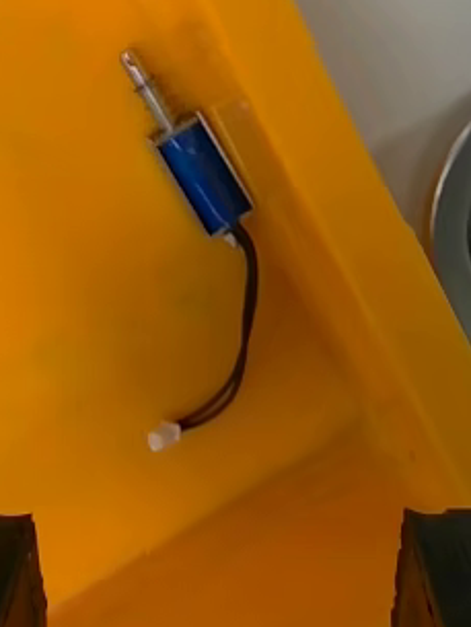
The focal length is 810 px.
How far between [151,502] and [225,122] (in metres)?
0.116

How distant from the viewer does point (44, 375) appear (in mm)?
225

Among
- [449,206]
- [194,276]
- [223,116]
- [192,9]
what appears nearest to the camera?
[192,9]

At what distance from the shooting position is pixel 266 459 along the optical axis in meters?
0.247

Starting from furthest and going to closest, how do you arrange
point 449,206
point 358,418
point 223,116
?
point 358,418, point 449,206, point 223,116

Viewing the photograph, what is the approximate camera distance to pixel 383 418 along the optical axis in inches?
8.65

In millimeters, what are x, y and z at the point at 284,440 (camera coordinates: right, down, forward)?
(14, 36, 246)

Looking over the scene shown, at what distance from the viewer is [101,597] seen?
0.806 ft

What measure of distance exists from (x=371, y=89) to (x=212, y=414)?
101 mm

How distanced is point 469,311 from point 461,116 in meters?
0.057

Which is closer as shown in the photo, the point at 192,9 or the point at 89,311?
the point at 192,9

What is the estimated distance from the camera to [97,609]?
24.4 cm

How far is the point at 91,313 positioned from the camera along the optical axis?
22.2cm

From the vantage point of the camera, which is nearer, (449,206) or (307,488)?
(449,206)

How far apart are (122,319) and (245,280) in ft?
0.116

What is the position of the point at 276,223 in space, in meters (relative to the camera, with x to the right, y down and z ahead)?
(0.010, -0.023, 0.205)

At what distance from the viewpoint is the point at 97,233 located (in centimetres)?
21.5

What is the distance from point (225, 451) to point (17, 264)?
0.081 m

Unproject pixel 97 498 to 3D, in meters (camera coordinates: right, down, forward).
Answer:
(-0.039, 0.051, 0.240)

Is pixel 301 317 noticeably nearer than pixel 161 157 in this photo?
No

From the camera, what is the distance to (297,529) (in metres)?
0.231

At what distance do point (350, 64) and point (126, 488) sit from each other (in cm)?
13.5

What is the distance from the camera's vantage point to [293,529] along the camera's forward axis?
23.2cm
